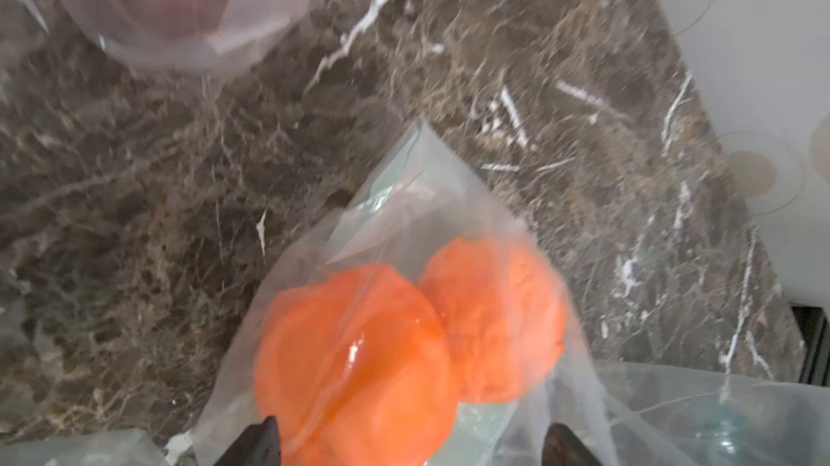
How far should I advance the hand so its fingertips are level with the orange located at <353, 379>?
Approximately 1.1 in.
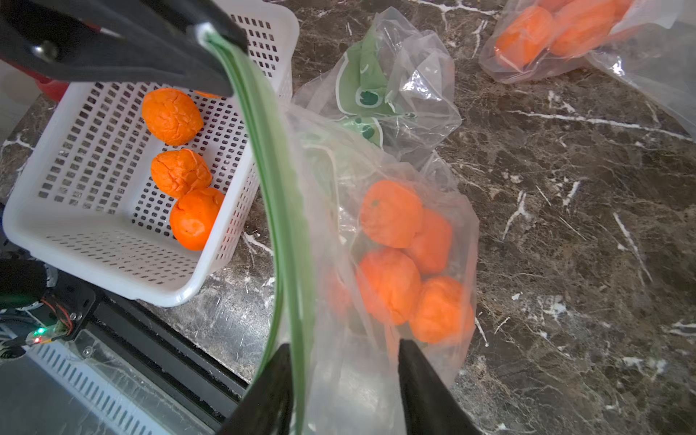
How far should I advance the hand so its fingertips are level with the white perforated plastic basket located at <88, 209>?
Approximately 9.4 in.
